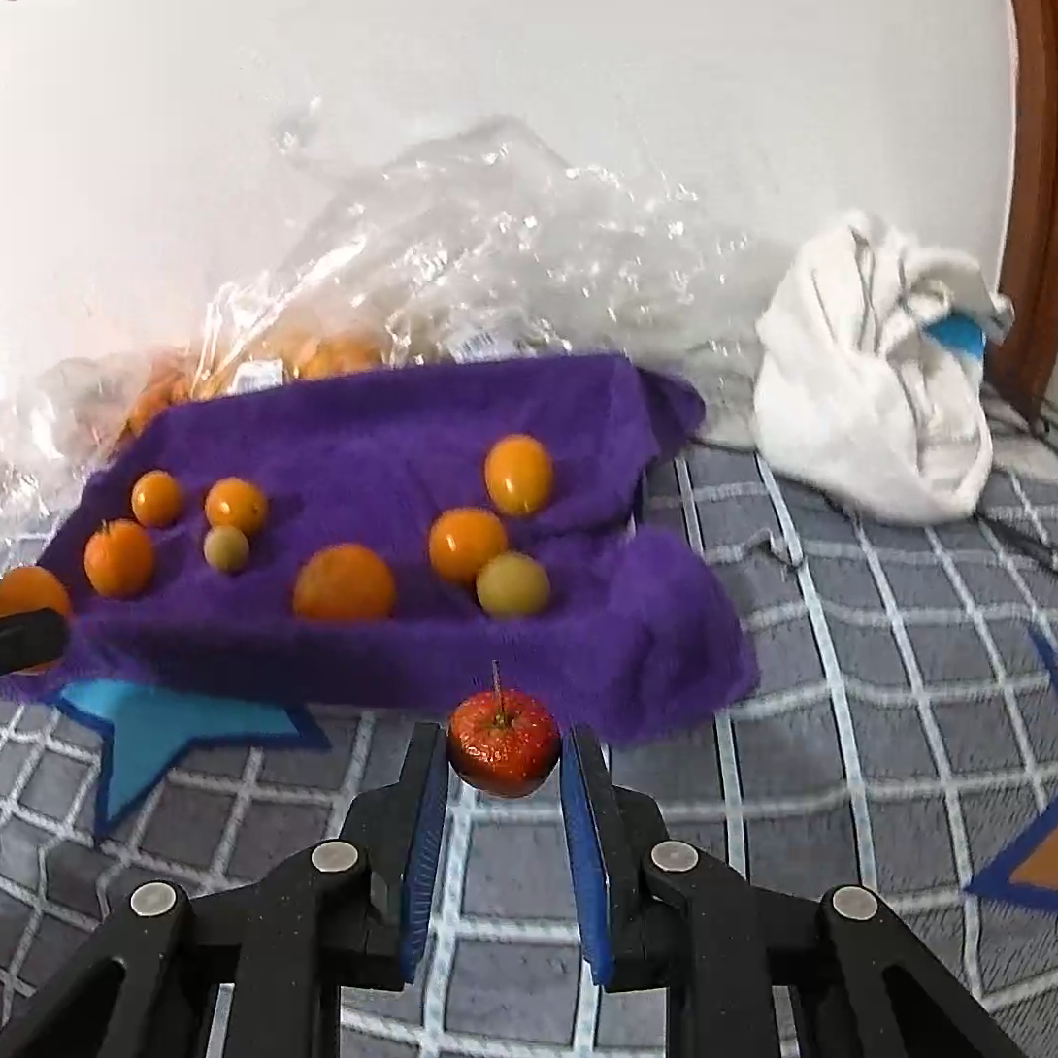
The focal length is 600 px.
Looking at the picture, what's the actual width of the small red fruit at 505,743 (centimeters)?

The small red fruit at 505,743: about 2.3 cm.

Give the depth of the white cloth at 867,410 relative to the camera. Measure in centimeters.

21.8 cm, roughly.

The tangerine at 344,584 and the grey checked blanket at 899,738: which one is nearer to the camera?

The grey checked blanket sits closer.

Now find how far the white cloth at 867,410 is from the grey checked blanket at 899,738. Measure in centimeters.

Estimated: 14.1 cm.

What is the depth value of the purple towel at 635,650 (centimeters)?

About 18.2 cm.

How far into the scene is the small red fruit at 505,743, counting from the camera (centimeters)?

It's 11.7 cm away.

